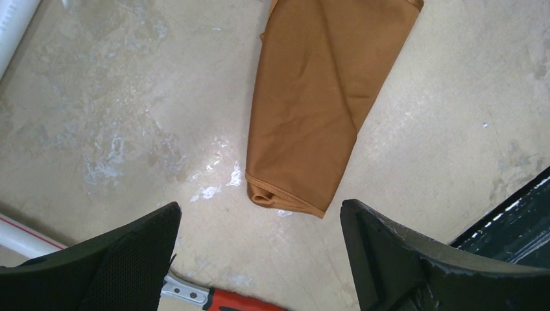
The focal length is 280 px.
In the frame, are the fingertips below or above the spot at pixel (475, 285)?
The fingertips appear above the spot at pixel (475, 285) in the frame.
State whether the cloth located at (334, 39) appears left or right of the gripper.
Confirmed: right.
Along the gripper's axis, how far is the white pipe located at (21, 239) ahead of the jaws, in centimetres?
5.6 cm.
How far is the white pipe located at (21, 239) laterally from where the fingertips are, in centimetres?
Roughly 27.3 cm left for the white pipe located at (21, 239).
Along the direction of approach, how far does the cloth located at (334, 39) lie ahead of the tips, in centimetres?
18.9 cm forward.
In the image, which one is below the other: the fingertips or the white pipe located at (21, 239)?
In the image, the white pipe located at (21, 239) is below the fingertips.
